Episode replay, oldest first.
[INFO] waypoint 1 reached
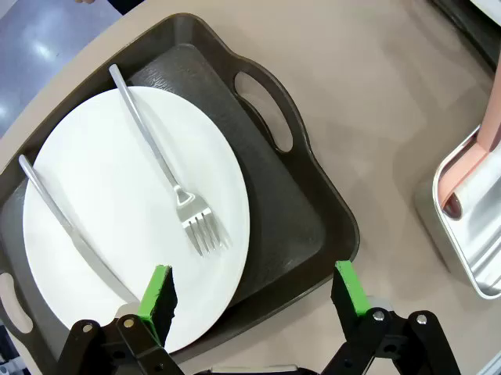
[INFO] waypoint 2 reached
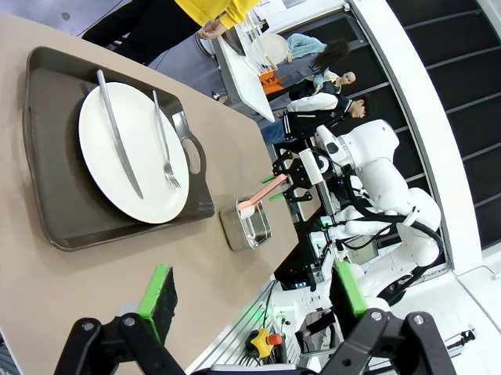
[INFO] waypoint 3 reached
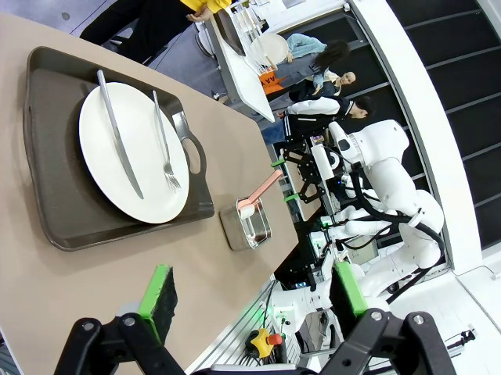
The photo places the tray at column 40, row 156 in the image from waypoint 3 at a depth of 283 mm.
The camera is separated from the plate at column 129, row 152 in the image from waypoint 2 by 430 mm.
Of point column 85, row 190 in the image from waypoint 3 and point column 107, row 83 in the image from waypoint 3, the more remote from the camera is point column 107, row 83 in the image from waypoint 3.
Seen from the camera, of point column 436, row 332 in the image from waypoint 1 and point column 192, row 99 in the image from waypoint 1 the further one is point column 192, row 99 in the image from waypoint 1.
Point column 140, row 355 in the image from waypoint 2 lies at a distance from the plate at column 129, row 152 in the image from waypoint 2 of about 403 mm.
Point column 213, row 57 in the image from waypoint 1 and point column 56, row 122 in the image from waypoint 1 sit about 184 mm from each other.
